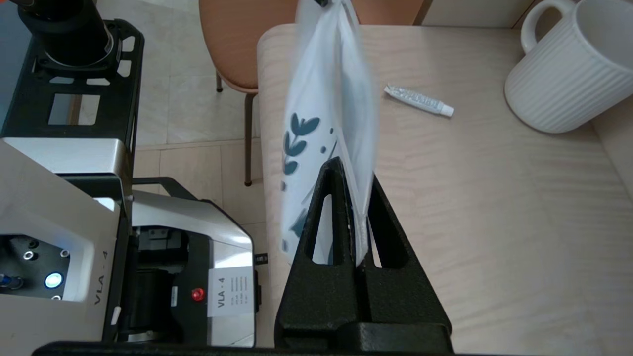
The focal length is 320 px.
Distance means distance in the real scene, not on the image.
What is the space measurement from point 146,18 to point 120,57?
3.743ft

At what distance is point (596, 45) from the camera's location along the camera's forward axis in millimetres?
304

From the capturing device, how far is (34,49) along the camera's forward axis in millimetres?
471

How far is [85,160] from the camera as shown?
0.419 m

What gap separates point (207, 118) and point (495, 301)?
115.5 centimetres

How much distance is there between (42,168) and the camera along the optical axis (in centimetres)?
26.6

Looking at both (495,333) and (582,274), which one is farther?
(582,274)

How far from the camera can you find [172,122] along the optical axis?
3.908 ft

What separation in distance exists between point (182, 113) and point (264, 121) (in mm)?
1018

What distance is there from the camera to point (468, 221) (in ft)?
0.947

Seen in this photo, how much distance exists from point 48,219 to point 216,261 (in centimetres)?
49.1

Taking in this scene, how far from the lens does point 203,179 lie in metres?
1.108

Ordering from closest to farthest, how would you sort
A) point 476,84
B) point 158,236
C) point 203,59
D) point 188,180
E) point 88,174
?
1. point 476,84
2. point 88,174
3. point 158,236
4. point 188,180
5. point 203,59

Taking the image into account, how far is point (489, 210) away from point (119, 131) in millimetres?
478

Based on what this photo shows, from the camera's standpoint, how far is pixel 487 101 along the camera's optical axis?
0.347 metres

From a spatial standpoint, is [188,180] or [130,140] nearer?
[130,140]

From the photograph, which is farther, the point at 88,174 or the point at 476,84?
the point at 88,174

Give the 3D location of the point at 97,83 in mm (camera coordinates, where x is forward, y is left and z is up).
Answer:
(482, 340, 145)

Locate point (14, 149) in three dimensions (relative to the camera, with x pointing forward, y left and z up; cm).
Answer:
(23.5, 22.8, 2.2)

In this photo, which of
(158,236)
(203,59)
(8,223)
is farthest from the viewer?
(203,59)

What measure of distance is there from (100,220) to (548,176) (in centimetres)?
49.1

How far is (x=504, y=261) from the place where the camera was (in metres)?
0.278

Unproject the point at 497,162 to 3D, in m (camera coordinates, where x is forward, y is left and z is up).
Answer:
(0.318, -0.176, 0.017)
